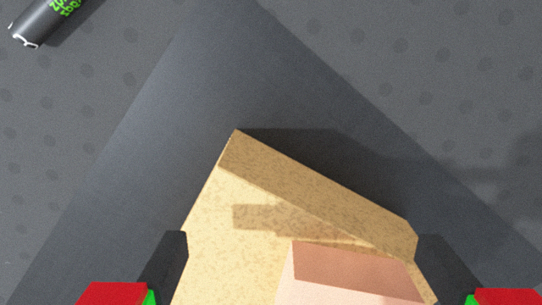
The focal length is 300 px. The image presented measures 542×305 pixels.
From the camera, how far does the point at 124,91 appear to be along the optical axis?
6.69 inches

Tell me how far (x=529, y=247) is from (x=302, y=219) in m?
0.18

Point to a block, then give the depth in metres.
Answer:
[343,279], 0.118 metres

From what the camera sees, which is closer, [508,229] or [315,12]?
[315,12]

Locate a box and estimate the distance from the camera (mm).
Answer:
[267,220], 131 mm

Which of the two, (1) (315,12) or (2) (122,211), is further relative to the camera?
(2) (122,211)

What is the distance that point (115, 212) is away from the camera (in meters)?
0.20

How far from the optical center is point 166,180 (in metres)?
0.19

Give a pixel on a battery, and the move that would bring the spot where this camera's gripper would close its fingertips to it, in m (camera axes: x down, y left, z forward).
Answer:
(42, 20), offset (-0.100, 0.123, 0.034)

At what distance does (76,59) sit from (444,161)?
0.22 m

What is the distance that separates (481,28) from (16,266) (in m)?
0.34

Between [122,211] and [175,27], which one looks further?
[122,211]

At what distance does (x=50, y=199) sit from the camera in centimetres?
19.7

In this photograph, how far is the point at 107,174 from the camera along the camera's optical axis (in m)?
0.19

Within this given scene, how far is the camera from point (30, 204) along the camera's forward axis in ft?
0.65

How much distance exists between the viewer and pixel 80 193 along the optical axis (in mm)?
194

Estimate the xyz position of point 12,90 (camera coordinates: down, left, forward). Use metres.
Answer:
(-0.036, 0.150, 0.171)

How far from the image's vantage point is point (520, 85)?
6.44 inches

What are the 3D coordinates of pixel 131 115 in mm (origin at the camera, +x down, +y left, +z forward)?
(-22, 82, 174)

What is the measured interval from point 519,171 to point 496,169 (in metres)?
0.01
